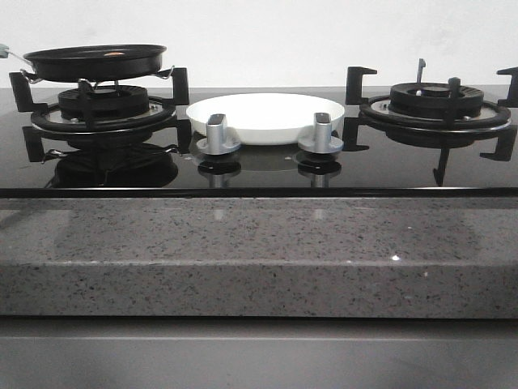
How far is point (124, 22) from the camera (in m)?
0.751
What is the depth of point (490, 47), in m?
0.754
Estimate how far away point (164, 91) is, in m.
0.796
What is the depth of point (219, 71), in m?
0.778
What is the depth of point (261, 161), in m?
0.399
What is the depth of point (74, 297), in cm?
24.4
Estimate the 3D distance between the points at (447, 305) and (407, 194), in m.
0.095
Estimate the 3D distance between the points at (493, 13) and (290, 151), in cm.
59.4
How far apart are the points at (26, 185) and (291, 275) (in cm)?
83.1
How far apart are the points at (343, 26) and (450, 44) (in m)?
0.206
